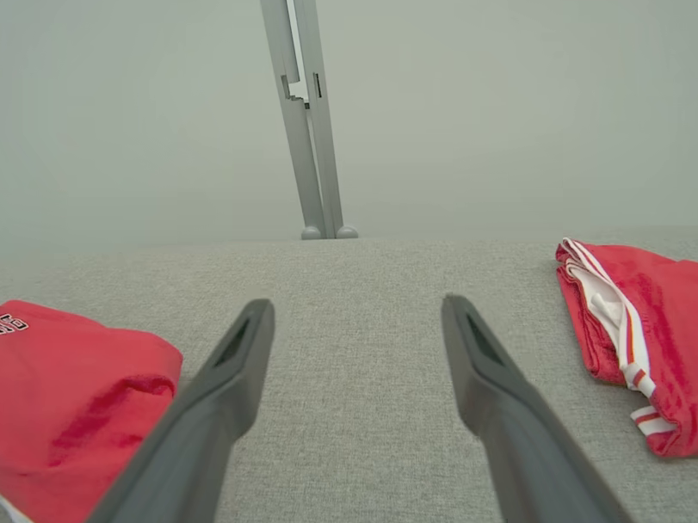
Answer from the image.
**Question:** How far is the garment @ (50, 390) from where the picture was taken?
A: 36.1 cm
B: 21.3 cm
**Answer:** B: 21.3 cm

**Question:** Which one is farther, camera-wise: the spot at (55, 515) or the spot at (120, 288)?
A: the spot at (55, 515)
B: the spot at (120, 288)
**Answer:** B: the spot at (120, 288)

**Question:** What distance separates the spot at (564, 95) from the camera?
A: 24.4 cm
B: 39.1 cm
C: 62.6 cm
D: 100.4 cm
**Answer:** C: 62.6 cm

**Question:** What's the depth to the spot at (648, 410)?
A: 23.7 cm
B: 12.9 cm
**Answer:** A: 23.7 cm

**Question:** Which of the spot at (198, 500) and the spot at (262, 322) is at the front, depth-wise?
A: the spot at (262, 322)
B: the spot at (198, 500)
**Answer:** B: the spot at (198, 500)

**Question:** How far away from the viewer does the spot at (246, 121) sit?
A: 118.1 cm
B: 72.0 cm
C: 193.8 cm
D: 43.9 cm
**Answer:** B: 72.0 cm

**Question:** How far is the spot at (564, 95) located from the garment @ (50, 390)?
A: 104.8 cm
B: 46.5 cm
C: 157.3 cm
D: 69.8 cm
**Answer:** D: 69.8 cm

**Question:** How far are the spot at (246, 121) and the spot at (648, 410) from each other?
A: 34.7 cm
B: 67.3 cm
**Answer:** B: 67.3 cm

